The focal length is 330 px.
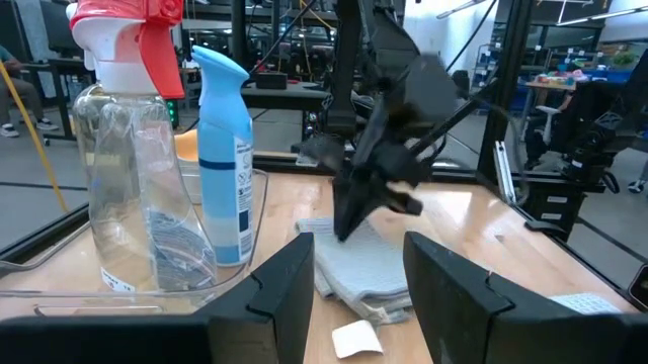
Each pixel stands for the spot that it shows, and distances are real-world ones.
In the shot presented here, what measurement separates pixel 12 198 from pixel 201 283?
3053 mm

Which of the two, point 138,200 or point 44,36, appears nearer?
point 138,200

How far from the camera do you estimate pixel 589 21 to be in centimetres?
392.7

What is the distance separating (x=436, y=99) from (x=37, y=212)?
108.88 inches

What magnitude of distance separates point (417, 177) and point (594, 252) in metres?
2.402

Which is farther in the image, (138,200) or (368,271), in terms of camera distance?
(368,271)

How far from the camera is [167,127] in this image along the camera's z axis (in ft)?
0.689

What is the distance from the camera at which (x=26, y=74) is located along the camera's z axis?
3.439 meters

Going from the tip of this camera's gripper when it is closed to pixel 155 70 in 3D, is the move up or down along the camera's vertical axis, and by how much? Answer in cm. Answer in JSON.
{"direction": "up", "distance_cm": 8.0}

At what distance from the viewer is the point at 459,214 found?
59.3cm

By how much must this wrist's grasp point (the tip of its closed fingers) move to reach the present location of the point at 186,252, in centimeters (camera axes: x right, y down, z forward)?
(-10.5, 2.6, 11.3)

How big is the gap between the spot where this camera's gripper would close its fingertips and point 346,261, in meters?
0.296

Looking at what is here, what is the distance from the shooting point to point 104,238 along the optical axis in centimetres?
22.5

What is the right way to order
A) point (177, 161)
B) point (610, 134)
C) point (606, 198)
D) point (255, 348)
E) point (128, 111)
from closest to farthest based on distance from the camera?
point (255, 348) < point (128, 111) < point (177, 161) < point (610, 134) < point (606, 198)

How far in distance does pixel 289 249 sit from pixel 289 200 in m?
0.522

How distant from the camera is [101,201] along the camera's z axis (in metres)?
0.217

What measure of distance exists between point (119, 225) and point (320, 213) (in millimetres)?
369

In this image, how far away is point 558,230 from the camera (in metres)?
0.542

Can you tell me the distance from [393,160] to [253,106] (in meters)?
0.912

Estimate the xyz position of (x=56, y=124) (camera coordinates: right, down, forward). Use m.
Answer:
(-3.056, -0.690, 3.666)

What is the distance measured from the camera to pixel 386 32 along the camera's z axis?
447 mm

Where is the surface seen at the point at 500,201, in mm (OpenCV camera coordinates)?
(355, 32, 666)

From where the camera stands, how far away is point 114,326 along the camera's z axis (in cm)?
3.5

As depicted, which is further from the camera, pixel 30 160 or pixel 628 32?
pixel 628 32

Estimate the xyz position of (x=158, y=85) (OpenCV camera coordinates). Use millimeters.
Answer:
(-90, -54, 174)

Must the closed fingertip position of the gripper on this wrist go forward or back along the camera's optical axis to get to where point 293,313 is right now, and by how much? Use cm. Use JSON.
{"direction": "back", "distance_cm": 3.7}

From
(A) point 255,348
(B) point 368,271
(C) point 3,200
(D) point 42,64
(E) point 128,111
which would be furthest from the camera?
(D) point 42,64
